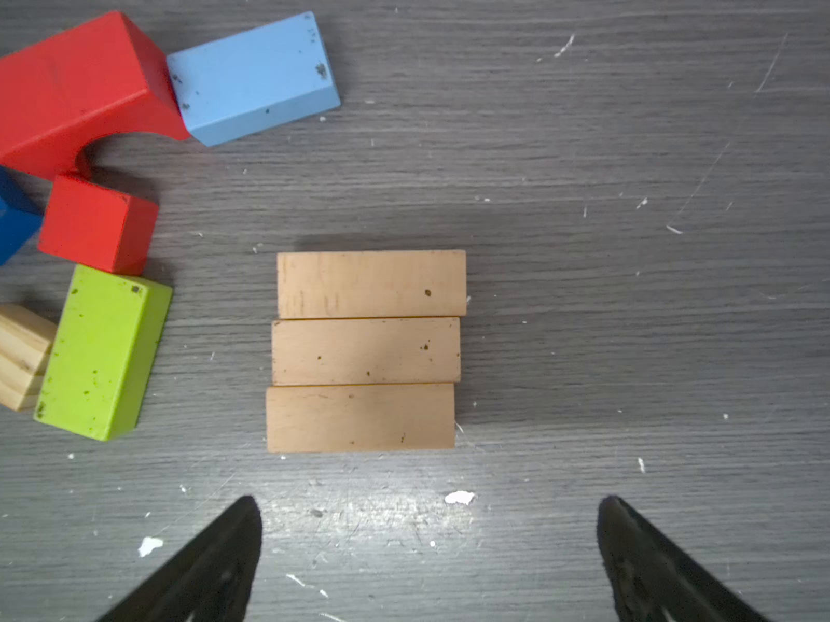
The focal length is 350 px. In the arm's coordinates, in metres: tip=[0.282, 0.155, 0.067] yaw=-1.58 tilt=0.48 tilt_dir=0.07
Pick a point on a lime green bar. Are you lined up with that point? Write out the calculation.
Lime green bar: at (102, 350)
Going straight down, the gripper lands at: (437, 449)
Gap right in the picture ≈ -0.133 m
Gap up in the picture ≈ 0.036 m
Picture right, in the arm's axes = (cos(yaw), sin(yaw)) = (cos(-1.58), sin(-1.58)) = (-0.009, -1.000)
Picture up, in the arm's axes = (-sin(yaw), cos(yaw)) = (1.000, -0.009)
Move = gap right × picture right + gap up × picture up = -0.133 × (-0.009, -1.000) + 0.036 × (1.000, -0.009) = (0.037, 0.133) m
Goal = tip + move = (0.282, 0.155) + (0.037, 0.133) = (0.319, 0.288) m
Distance to move = √(0.037² + 0.133²) = 0.138 m
Lined up (within 0.02 m)? 0.138 ≥ 0.02, so no
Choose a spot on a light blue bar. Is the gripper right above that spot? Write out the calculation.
Light blue bar: at (253, 75)
Going straight down, the gripper lands at: (437, 449)
Gap right in the picture ≈ -0.071 m
Gap up in the picture ≈ 0.136 m
Picture right, in the arm's axes = (cos(yaw), sin(yaw)) = (cos(-1.58), sin(-1.58)) = (-0.009, -1.000)
Picture up, in the arm's axes = (-sin(yaw), cos(yaw)) = (1.000, -0.009)
Move = gap right × picture right + gap up × picture up = -0.071 × (-0.009, -1.000) + 0.136 × (1.000, -0.009) = (0.137, 0.070) m
Goal = tip + move = (0.282, 0.155) + (0.137, 0.070) = (0.419, 0.225) m
Distance to move = √(0.137² + 0.070²) = 0.154 m
Lined up (within 0.02 m)? 0.154 ≥ 0.02, so no
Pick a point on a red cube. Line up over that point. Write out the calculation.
Red cube: at (97, 223)
Going straight down, the gripper lands at: (437, 449)
Gap right in the picture ≈ -0.135 m
Gap up in the picture ≈ 0.084 m
Picture right, in the arm's axes = (cos(yaw), sin(yaw)) = (cos(-1.58), sin(-1.58)) = (-0.009, -1.000)
Picture up, in the arm's axes = (-sin(yaw), cos(yaw)) = (1.000, -0.009)
Move = gap right × picture right + gap up × picture up = -0.135 × (-0.009, -1.000) + 0.084 × (1.000, -0.009) = (0.085, 0.134) m
Goal = tip + move = (0.282, 0.155) + (0.085, 0.134) = (0.367, 0.289) m
Distance to move = √(0.085² + 0.134²) = 0.159 m
Lined up already (within 0.02 m)? 0.159 ≥ 0.02, so no
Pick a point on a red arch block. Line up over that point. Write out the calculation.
Red arch block: at (62, 86)
Going straight down, the gripper lands at: (437, 449)
Gap right in the picture ≈ -0.131 m
Gap up in the picture ≈ 0.125 m
Picture right, in the arm's axes = (cos(yaw), sin(yaw)) = (cos(-1.58), sin(-1.58)) = (-0.009, -1.000)
Picture up, in the arm's axes = (-sin(yaw), cos(yaw)) = (1.000, -0.009)
Move = gap right × picture right + gap up × picture up = -0.131 × (-0.009, -1.000) + 0.125 × (1.000, -0.009) = (0.126, 0.130) m
Goal = tip + move = (0.282, 0.155) + (0.126, 0.130) = (0.408, 0.285) m
Distance to move = √(0.126² + 0.130²) = 0.181 m
Lined up already (within 0.02 m)? 0.181 ≥ 0.02, so no
